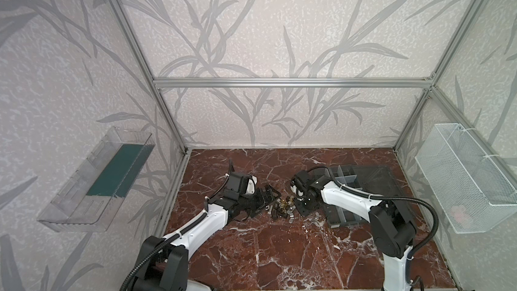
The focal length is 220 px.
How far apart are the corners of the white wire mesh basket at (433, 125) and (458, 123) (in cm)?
10.0
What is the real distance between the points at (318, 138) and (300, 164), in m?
0.19
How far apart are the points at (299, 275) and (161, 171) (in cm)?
78.6
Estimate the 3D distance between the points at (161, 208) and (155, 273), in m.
0.68
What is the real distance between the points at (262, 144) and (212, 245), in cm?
60.5
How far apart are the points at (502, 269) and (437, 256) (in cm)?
19.7
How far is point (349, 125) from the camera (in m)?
1.18
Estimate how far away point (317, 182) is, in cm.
71.2
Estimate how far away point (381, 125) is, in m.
1.18
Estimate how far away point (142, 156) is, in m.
0.72
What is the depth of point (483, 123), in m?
0.76
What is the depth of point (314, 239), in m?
0.91
